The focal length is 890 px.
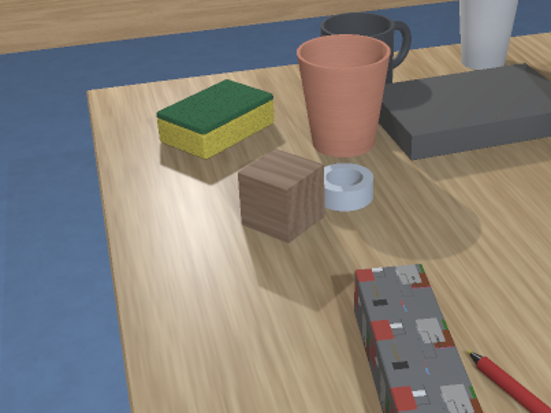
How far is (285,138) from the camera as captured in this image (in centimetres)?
87.0

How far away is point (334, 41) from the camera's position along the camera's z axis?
0.845 m

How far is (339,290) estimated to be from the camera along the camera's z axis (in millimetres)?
654

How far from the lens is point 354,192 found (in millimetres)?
741

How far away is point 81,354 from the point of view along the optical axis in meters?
1.984

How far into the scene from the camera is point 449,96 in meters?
0.875

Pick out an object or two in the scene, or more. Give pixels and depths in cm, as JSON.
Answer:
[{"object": "cup", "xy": [487, 14], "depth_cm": 95.4}, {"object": "box", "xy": [424, 391], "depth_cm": 50.5}, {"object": "block", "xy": [282, 194], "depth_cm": 69.1}]

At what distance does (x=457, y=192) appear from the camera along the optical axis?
2.523 ft
